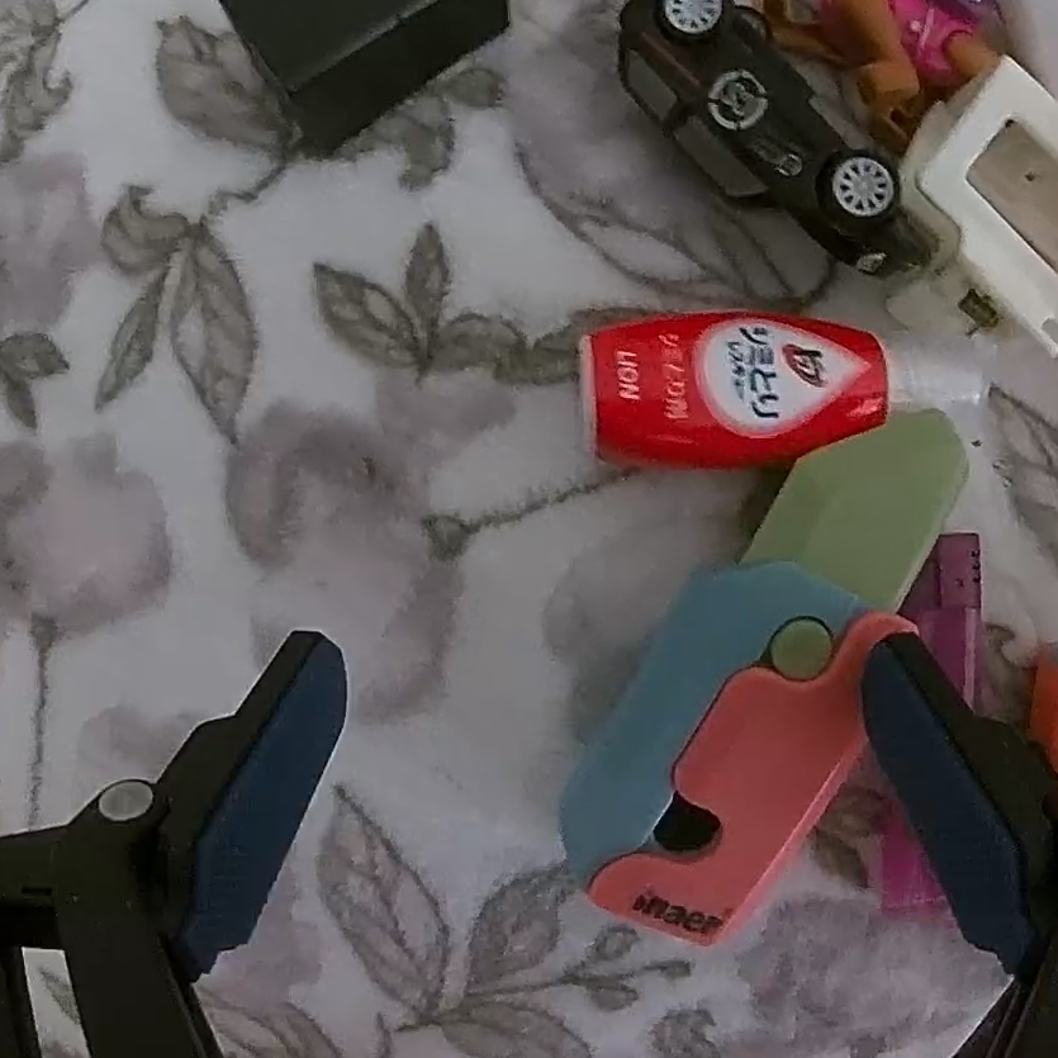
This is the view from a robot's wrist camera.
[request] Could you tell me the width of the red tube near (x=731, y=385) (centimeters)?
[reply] 2.5 centimeters
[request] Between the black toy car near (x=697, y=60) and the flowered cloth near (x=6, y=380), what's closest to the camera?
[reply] the black toy car
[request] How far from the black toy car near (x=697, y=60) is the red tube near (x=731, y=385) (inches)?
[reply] 2.2 inches
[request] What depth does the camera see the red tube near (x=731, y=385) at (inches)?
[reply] 4.9 inches
